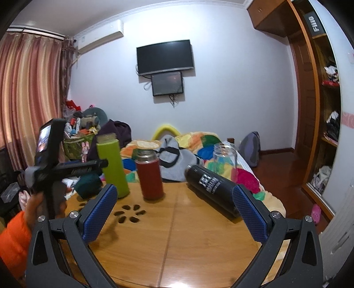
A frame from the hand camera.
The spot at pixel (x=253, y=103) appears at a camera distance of 1.636 m.
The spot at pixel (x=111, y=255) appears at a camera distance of 0.168 m.
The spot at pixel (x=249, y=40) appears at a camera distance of 1.322 m.
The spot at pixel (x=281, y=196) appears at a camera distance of 0.979 m.
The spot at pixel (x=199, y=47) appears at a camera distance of 1.463 m.
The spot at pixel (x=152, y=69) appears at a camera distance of 1.572 m.
